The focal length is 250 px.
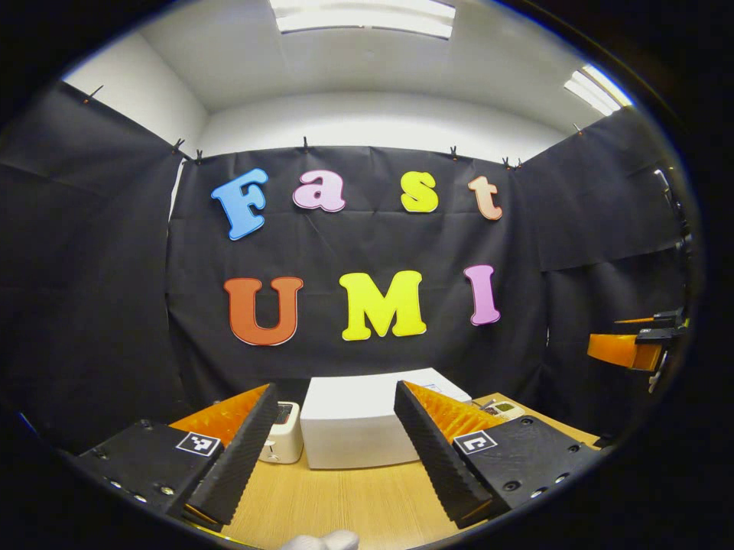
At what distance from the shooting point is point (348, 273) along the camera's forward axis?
95.9 centimetres

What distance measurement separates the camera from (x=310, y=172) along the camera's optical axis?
100.0 centimetres

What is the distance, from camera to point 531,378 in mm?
890

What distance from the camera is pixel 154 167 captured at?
0.620 meters

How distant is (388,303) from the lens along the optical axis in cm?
97.1

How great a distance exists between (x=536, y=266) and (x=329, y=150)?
1.185 metres

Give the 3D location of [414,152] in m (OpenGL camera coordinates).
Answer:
(0.266, 0.738, -1.136)

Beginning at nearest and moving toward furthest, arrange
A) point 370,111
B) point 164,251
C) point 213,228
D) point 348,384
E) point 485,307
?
point 348,384, point 164,251, point 213,228, point 485,307, point 370,111

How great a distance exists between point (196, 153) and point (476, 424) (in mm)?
1448

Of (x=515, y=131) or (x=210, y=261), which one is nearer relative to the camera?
(x=210, y=261)

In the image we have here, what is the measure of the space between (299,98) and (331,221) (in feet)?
4.622

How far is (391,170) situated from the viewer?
1083mm

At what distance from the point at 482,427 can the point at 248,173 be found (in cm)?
118.0

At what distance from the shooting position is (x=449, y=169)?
1.158 metres

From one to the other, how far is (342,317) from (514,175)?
4.218ft

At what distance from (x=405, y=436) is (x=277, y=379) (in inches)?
22.84

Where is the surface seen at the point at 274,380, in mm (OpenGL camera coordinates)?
(-349, -463, -812)

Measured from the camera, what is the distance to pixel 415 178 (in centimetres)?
109.5

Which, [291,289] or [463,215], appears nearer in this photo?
[291,289]

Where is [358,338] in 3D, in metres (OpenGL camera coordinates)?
(-0.031, -0.279, -0.924)

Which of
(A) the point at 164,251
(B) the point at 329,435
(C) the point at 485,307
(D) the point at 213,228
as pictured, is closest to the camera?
(B) the point at 329,435

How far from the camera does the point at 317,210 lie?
976 mm

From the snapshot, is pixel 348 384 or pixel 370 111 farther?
pixel 370 111
